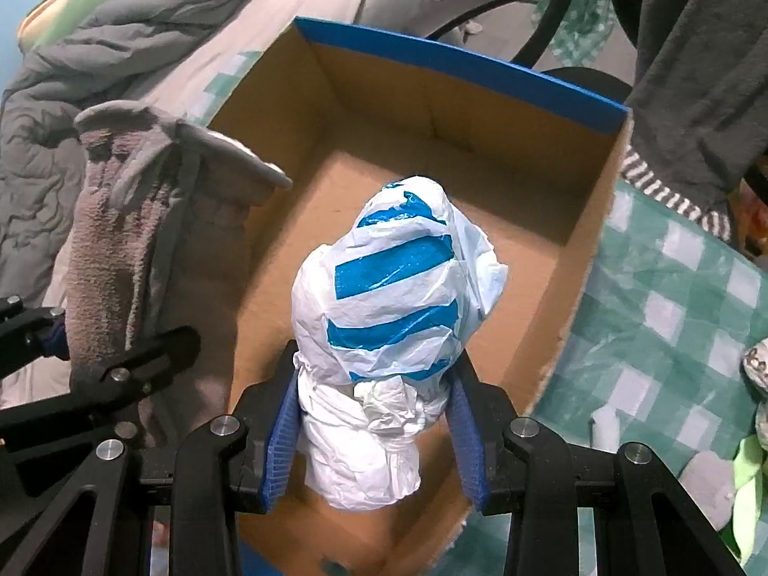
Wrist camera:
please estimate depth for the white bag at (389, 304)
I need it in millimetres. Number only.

82

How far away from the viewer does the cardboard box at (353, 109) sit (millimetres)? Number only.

321

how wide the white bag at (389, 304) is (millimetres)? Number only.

40

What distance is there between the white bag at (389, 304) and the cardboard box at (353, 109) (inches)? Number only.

10.9

